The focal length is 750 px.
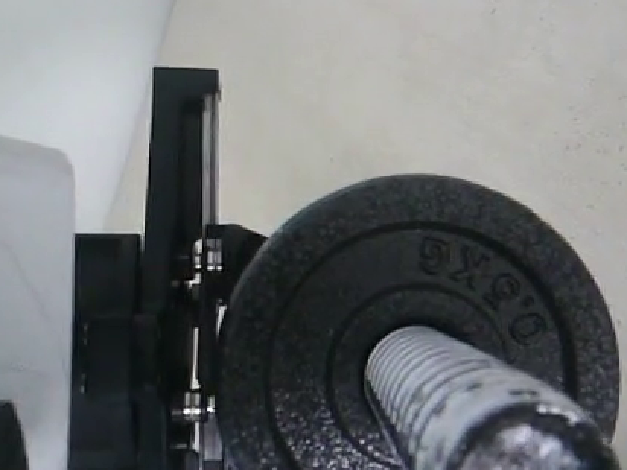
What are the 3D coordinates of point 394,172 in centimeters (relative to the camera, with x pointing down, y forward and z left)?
(-3.5, 41.8, -4.6)

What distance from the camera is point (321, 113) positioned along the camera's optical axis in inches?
19.61

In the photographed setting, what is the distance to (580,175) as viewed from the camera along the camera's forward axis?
1.007ft

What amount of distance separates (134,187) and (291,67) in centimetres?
31.2

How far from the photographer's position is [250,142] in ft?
1.936

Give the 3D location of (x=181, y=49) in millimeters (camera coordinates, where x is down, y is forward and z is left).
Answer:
(-185, 762, 131)

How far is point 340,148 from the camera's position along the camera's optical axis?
0.473 m

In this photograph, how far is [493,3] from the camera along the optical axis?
1.211 ft

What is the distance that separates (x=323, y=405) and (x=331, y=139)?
14.02 inches

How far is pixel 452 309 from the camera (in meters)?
0.140

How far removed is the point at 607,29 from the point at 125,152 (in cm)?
61.0

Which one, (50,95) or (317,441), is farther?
(50,95)

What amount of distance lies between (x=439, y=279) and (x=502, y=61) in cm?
24.6

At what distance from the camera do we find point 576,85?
317 millimetres

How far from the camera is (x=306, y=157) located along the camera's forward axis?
19.99 inches

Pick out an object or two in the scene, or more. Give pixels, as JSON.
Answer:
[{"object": "top plate", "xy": [309, 423]}]

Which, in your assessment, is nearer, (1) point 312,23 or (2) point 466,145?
(2) point 466,145

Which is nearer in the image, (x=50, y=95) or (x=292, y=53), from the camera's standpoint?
(x=292, y=53)
